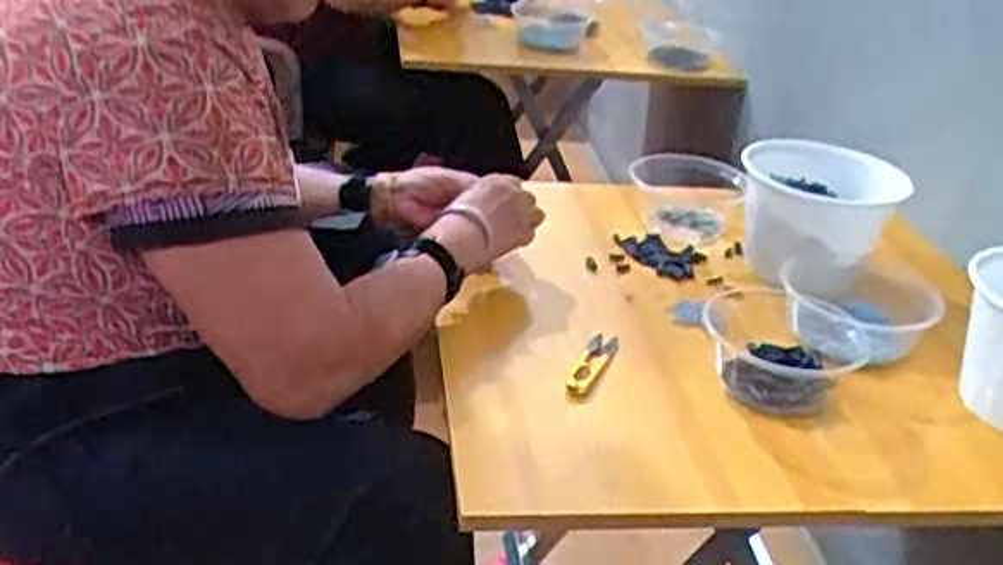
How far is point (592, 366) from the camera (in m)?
0.87
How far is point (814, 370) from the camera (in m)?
0.86
